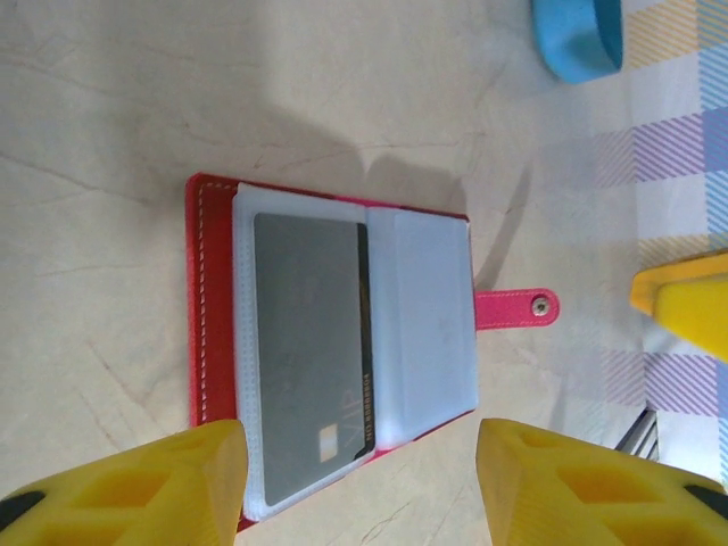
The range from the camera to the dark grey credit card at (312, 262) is 0.15 metres.
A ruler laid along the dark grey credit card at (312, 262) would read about 0.08 metres.
